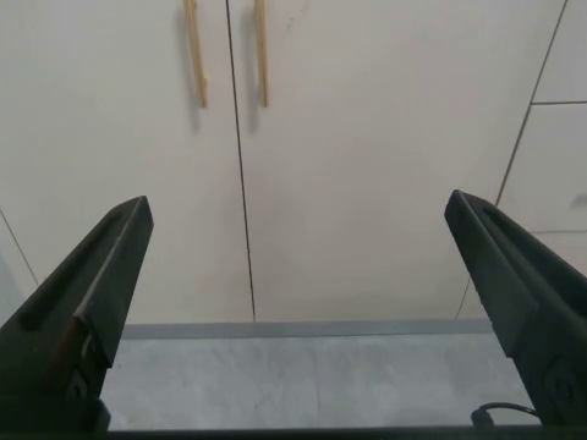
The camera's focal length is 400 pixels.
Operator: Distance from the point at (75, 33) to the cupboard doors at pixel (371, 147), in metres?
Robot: 0.387 meters
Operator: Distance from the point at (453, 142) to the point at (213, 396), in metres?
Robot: 0.589 meters
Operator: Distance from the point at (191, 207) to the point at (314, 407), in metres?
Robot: 0.425 meters
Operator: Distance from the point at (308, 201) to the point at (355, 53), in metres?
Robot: 0.211 meters
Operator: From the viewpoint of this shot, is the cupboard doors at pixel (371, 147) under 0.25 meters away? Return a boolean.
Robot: false
